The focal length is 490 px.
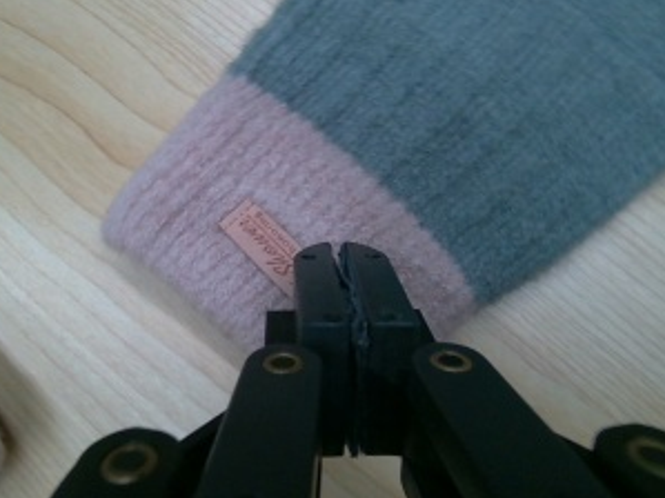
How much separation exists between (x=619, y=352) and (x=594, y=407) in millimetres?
15

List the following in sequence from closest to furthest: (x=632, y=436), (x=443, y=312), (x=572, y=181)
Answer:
(x=632, y=436), (x=443, y=312), (x=572, y=181)

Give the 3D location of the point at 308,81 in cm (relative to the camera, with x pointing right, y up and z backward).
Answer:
(-0.7, 4.6, -13.2)

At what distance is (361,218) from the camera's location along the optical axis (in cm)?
10.9

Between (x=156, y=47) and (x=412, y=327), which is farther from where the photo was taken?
(x=156, y=47)

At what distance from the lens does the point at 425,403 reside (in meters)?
0.07

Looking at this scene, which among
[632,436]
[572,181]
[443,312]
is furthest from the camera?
[572,181]

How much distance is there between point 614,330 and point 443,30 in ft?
0.30

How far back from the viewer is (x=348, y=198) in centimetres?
11.0

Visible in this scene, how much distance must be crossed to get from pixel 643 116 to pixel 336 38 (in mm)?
84

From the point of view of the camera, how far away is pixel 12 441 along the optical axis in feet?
0.39

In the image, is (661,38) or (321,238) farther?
(661,38)

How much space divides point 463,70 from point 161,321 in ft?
0.34

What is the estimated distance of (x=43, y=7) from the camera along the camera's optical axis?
0.14 metres

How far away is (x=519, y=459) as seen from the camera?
0.05 m

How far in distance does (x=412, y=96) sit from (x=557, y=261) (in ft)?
0.18

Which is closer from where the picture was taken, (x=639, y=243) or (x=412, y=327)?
(x=412, y=327)

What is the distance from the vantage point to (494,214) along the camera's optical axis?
11.1 cm

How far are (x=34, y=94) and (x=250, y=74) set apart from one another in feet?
0.21

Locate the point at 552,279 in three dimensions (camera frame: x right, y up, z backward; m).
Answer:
(0.056, -0.008, -0.128)

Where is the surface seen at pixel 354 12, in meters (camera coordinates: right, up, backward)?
(0.006, 0.066, -0.135)

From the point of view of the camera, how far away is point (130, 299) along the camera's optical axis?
12.5 cm

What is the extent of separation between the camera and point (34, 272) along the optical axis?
0.13 metres
